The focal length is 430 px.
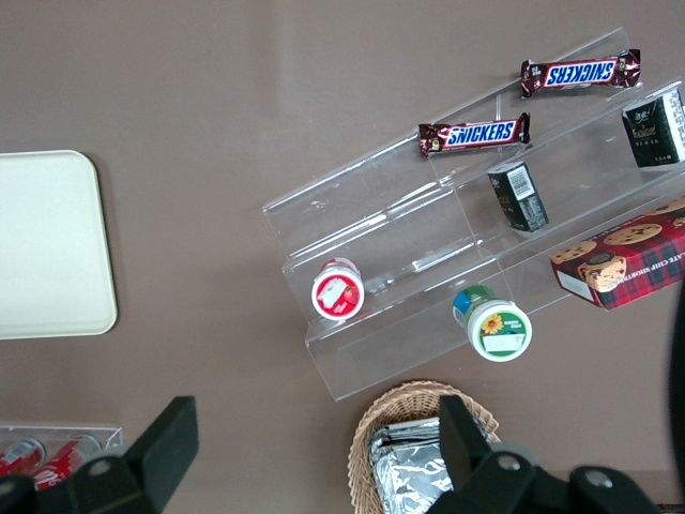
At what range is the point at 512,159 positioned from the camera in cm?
50.1

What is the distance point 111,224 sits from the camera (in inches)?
22.80

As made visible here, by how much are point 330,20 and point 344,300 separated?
35.9 centimetres

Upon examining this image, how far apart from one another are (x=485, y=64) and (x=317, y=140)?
23.4 centimetres

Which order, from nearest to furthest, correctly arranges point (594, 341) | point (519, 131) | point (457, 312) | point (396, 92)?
point (457, 312) < point (519, 131) < point (396, 92) < point (594, 341)

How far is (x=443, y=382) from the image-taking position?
61.4cm

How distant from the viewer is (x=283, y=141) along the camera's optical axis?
1.832 feet

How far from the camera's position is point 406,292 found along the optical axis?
578 millimetres

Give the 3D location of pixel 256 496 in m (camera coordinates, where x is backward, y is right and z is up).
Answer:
(-0.645, -0.140, -0.366)

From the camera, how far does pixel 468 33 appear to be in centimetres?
53.5

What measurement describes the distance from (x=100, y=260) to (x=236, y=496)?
0.40 m

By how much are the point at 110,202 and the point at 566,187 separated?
608 mm

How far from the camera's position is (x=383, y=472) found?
53.1 centimetres

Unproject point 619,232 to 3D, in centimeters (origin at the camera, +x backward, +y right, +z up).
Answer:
(-41.3, 26.1, 2.0)

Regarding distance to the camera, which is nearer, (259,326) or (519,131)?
(519,131)

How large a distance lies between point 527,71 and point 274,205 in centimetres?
35.4

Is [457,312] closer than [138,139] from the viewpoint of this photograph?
Yes

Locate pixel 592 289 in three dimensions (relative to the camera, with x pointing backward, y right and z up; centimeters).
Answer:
(-36.7, 20.9, -3.1)

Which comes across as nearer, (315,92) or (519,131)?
(519,131)

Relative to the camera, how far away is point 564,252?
1.457 ft

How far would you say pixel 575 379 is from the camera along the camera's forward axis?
61.3cm

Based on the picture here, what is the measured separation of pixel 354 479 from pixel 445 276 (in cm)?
31.4

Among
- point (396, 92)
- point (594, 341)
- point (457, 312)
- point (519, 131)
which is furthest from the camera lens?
point (594, 341)
